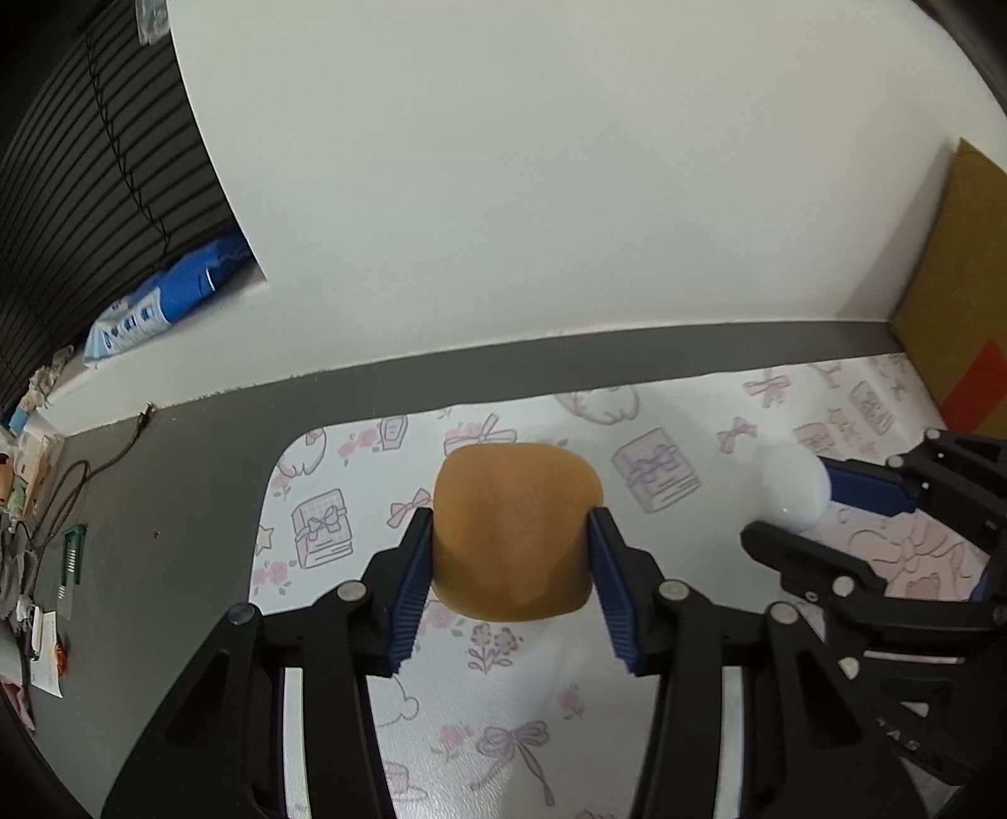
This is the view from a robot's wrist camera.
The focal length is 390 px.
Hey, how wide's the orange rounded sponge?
4.4 cm.

